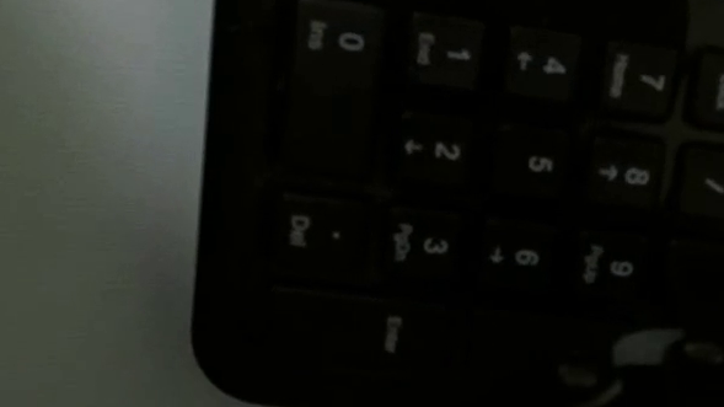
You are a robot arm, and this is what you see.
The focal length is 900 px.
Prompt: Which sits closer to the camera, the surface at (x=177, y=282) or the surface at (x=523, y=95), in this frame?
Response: surface at (x=523, y=95)

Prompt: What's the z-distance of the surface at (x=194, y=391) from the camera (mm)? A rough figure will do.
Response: 206

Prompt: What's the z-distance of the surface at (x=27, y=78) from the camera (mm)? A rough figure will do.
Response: 194

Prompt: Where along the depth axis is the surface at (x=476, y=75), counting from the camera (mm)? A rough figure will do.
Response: 174

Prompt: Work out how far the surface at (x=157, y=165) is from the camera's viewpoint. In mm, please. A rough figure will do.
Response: 197

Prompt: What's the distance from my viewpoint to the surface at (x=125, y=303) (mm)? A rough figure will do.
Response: 203

